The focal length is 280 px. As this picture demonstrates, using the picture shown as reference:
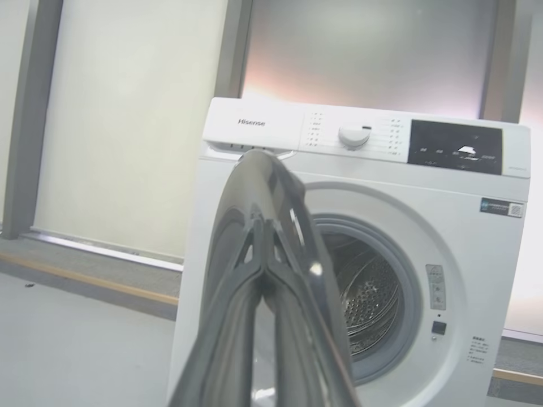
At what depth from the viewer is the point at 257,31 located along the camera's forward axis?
1355mm

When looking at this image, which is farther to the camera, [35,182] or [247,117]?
[35,182]

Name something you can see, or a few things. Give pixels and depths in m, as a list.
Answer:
- frosted wall panel [124, 112]: 1.413 m

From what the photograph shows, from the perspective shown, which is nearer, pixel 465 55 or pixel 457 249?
pixel 457 249

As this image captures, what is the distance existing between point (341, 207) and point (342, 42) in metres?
1.129

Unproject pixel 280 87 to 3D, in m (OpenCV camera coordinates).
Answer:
(0.043, -0.566, 1.351)

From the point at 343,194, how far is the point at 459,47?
4.021 ft

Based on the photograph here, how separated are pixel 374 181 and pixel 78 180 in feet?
5.178

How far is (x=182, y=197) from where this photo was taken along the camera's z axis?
4.502 feet

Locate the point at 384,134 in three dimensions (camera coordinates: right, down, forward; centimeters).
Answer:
(19.4, -11.9, 48.1)

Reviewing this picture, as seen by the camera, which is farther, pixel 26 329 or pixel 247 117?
pixel 26 329

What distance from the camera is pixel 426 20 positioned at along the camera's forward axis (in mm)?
1233

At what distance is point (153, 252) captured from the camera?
55.63 inches

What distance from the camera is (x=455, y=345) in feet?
1.525

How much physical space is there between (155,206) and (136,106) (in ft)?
1.718

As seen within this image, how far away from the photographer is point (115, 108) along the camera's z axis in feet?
4.659

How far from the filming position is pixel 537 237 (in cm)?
116.2

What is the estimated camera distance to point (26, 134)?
1.420 m
